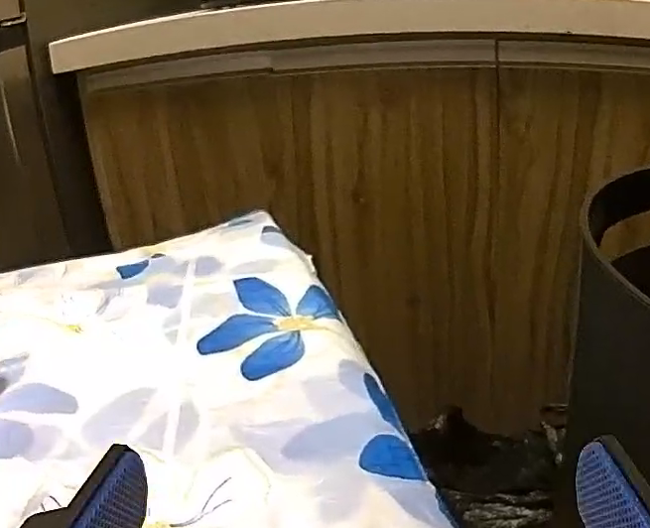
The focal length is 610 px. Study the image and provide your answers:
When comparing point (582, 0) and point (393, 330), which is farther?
point (393, 330)

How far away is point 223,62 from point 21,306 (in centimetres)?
51.0

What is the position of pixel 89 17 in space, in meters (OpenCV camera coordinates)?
(-0.392, -0.409, 0.889)

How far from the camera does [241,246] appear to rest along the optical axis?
0.44 meters

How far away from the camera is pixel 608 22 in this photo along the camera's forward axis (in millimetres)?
618

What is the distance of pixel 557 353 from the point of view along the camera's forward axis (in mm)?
849

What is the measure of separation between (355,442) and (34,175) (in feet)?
2.43

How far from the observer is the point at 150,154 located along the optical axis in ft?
2.83

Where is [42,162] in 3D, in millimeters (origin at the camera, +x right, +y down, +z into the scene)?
(-418, -152, 817)

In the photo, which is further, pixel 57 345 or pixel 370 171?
pixel 370 171

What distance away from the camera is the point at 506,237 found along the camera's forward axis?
0.79m

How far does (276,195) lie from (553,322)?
1.430ft

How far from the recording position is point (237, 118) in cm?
80.8

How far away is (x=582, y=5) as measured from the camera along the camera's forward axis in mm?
619

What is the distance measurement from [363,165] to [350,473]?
0.61 m

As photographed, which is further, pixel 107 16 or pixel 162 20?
pixel 107 16

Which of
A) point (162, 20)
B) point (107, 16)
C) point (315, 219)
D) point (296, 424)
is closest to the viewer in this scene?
point (296, 424)

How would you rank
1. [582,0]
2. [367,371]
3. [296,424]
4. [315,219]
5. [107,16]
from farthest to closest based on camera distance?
[107,16] → [315,219] → [582,0] → [367,371] → [296,424]

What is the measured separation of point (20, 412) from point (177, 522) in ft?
0.37

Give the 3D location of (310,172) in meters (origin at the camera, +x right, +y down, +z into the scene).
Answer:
(-0.021, -0.125, 0.817)

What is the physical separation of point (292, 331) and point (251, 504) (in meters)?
0.13

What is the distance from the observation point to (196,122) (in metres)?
0.82

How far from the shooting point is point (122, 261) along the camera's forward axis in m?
0.45
